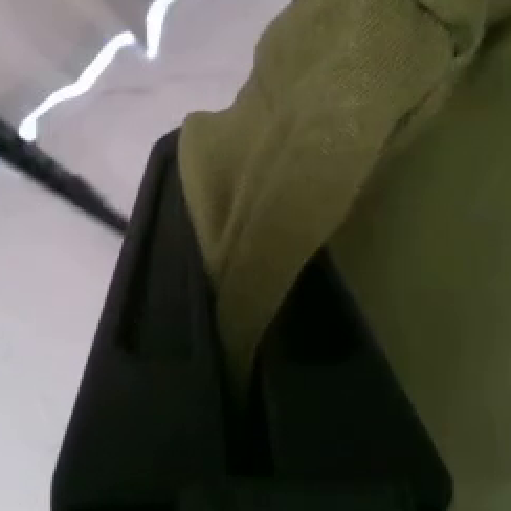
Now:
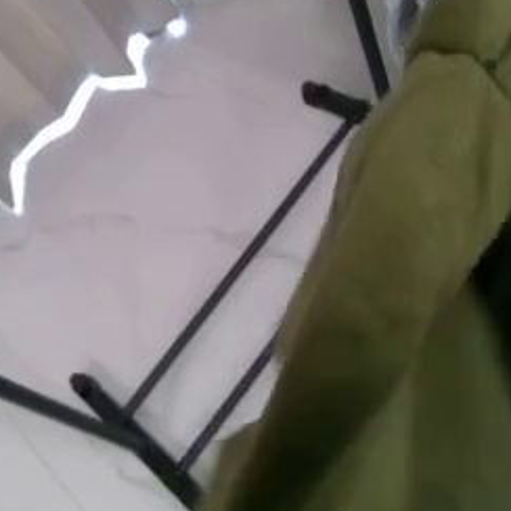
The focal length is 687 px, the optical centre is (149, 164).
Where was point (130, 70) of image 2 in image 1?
out of view
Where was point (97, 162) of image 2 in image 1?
[238, 16]
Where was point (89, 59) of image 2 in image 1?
out of view
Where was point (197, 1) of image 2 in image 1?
out of view
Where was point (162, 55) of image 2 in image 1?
out of view
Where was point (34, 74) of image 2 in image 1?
out of view
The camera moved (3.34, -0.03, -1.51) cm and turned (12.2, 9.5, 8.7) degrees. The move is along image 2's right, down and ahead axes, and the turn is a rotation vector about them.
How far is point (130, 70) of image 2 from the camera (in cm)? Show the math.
Match in image 1: out of view, so can't triangulate
Estimated depth ≈ 161.4 cm
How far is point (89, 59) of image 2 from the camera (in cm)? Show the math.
Match in image 1: out of view, so can't triangulate
Estimated depth ≈ 159.4 cm
